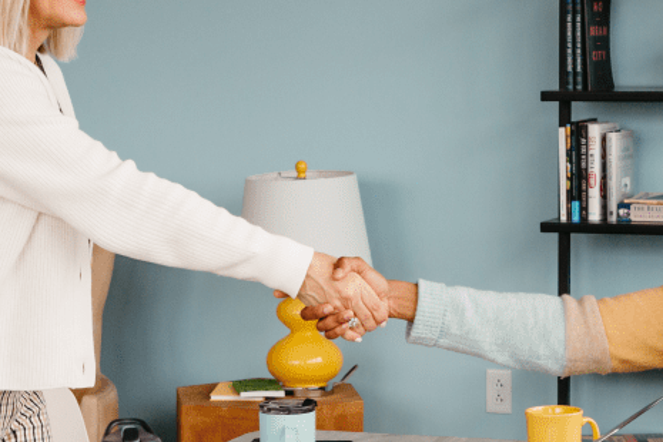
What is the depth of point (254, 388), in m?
3.59
